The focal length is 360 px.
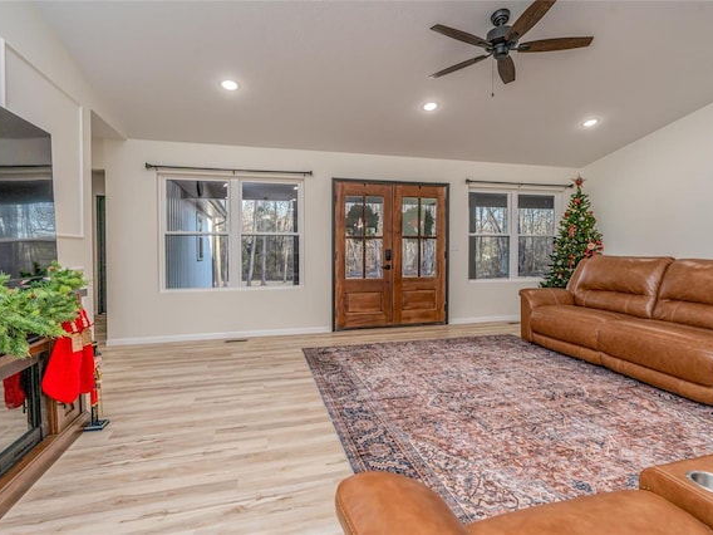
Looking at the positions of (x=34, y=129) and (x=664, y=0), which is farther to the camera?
(x=664, y=0)

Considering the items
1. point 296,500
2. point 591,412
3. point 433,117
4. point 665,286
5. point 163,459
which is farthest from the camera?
point 433,117

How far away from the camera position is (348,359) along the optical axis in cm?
369

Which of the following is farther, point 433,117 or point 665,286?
point 433,117

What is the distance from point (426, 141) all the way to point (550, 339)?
285 cm

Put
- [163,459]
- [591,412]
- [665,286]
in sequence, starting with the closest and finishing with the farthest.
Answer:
1. [163,459]
2. [591,412]
3. [665,286]

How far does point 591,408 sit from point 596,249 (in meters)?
3.63

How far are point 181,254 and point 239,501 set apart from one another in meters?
3.64

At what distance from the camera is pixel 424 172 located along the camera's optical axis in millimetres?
5269

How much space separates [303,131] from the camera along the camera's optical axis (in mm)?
4362

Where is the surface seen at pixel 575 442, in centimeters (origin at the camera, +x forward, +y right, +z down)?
(207, 126, 101)

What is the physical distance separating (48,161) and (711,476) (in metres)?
3.61

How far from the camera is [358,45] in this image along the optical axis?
3.11 m

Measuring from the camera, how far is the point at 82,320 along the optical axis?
2.21 metres

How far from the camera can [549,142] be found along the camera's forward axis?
4995 mm

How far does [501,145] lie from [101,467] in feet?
17.4

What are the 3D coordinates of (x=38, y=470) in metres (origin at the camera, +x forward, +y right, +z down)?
(1.85, -1.59, 1.01)

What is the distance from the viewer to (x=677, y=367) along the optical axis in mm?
2641

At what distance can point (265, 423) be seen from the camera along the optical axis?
93.5 inches

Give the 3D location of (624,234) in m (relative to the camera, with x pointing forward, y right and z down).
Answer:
(5.35, 4.01, -0.50)

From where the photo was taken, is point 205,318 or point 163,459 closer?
point 163,459

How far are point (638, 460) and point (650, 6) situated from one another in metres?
3.41

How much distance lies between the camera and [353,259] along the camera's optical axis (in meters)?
5.02
